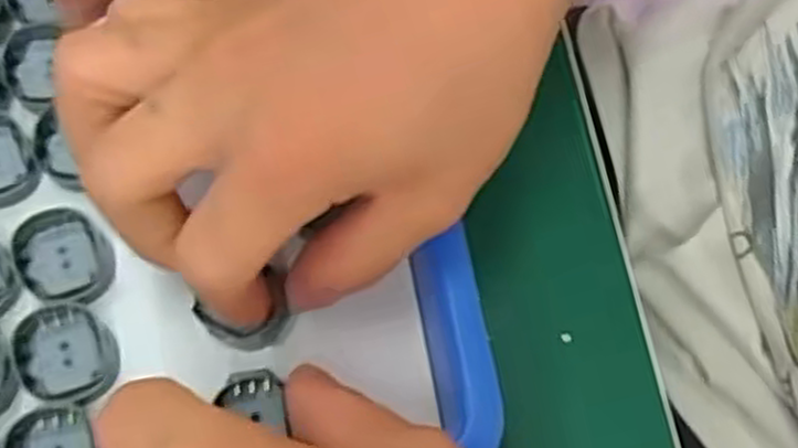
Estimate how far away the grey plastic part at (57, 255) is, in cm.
25.1
